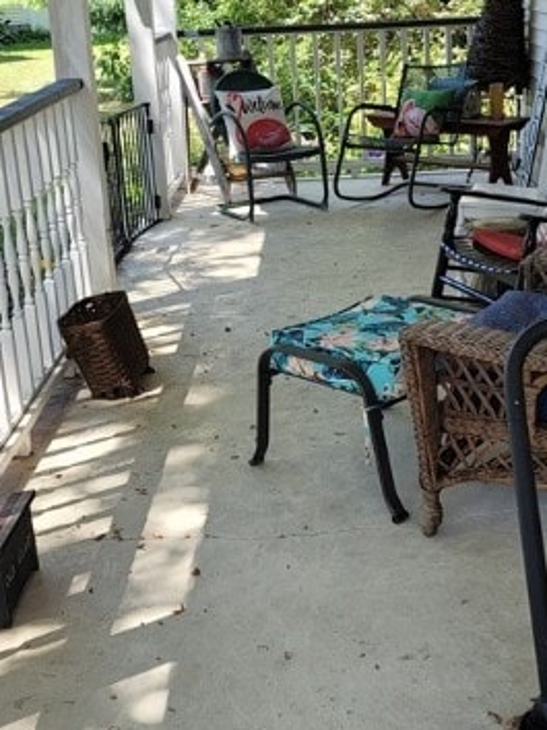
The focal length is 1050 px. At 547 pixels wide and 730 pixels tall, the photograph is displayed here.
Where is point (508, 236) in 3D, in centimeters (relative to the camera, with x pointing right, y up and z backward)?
(85, 47, -369)

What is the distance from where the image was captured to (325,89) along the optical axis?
10.1 m

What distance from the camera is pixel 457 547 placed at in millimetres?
2634

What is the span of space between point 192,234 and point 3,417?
287 centimetres

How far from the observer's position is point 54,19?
13.7 ft

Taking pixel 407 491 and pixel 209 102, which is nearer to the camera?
pixel 407 491

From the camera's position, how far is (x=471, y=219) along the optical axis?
3974mm

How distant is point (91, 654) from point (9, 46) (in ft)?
55.8

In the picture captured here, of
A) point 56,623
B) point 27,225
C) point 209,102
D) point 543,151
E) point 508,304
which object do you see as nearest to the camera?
point 56,623

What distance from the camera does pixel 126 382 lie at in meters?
3.68

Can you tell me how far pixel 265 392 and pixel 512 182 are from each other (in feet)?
12.6

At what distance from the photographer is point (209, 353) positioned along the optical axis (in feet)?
13.4

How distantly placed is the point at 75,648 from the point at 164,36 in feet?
17.6

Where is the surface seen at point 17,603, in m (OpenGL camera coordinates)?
(-0.59, -0.55, -2.57)

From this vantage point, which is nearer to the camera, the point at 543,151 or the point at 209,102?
the point at 543,151

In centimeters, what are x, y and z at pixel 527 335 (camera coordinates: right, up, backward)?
(45, 5, -183)

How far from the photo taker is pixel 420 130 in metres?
6.37

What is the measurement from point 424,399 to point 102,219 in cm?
214

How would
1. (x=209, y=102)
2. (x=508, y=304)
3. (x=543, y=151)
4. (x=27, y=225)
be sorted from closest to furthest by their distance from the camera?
(x=508, y=304), (x=27, y=225), (x=543, y=151), (x=209, y=102)

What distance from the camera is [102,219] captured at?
4336 mm

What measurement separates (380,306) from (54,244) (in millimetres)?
1299

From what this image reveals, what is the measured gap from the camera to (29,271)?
142 inches
